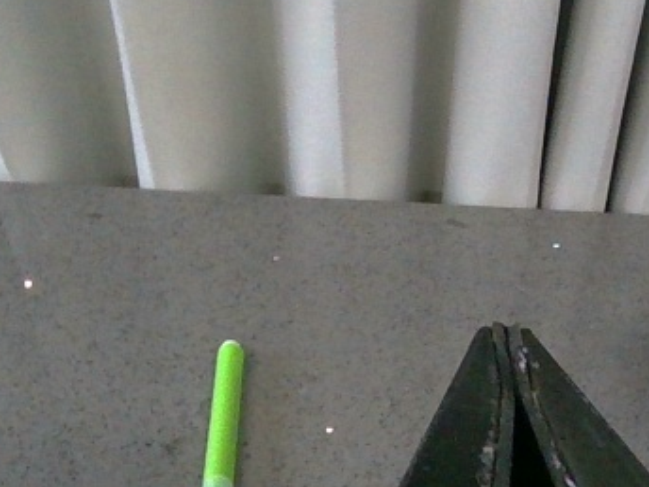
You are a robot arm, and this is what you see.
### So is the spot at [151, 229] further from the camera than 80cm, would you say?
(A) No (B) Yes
(A)

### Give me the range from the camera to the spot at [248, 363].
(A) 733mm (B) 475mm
(B)

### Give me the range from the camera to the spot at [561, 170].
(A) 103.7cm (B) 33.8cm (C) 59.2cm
(C)

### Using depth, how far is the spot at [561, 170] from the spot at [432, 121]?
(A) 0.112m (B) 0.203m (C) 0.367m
(A)

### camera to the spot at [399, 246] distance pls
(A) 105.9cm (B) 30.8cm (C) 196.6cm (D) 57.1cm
(D)

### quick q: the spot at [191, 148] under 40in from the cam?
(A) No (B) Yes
(B)

